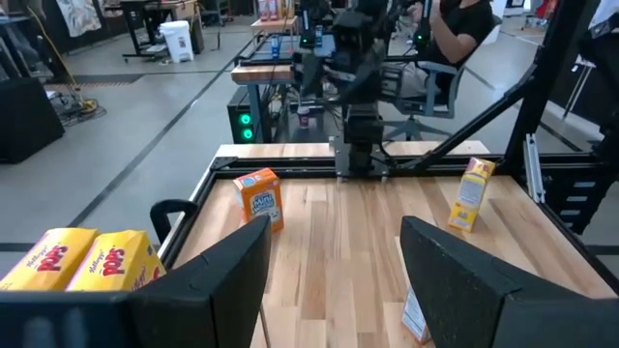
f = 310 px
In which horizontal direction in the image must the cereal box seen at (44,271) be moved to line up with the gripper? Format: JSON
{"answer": "right"}

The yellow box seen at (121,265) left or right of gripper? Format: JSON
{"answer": "left"}

